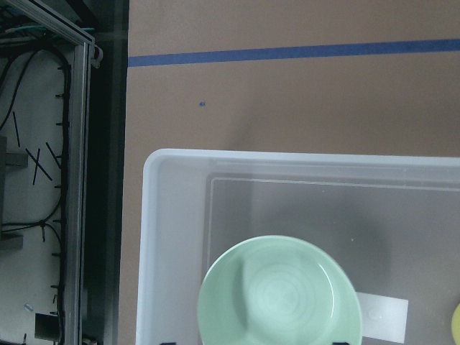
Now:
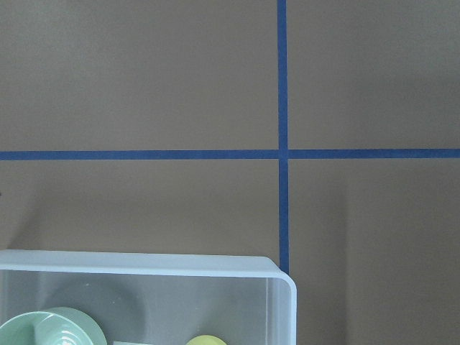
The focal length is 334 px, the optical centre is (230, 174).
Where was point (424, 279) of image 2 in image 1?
out of view
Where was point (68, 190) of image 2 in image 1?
[289, 97]
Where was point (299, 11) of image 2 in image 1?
out of view
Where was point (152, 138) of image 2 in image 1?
[404, 26]
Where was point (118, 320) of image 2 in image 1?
[355, 262]
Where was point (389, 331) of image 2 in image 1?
out of view
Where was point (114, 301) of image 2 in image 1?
[350, 238]
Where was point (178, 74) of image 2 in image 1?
out of view
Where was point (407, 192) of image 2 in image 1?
out of view
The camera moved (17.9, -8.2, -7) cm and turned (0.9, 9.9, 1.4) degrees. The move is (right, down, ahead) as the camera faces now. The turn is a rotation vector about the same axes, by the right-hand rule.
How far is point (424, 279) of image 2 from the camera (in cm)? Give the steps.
Match in image 1: out of view, so can't triangulate
Depth ≈ 34.8 cm
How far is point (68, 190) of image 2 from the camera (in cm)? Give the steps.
Match in image 1: (289, 97)
Lens distortion: small
Without the rotation = (289, 97) rotated by (-0.9, -9.9, -1.4) degrees = (229, 103)
Shift in x = 229 − 68 = 161 px
Pixels from centre = 229 − 230 = -1 px
Depth = (focal length × move right − pixels from centre × move ahead) ÷ shift = (334 × 17.9 − (-1) × (-7)) ÷ 161 = (5978.6 − 7) ÷ 161 = 5971.6 ÷ 161 = 37.1 cm
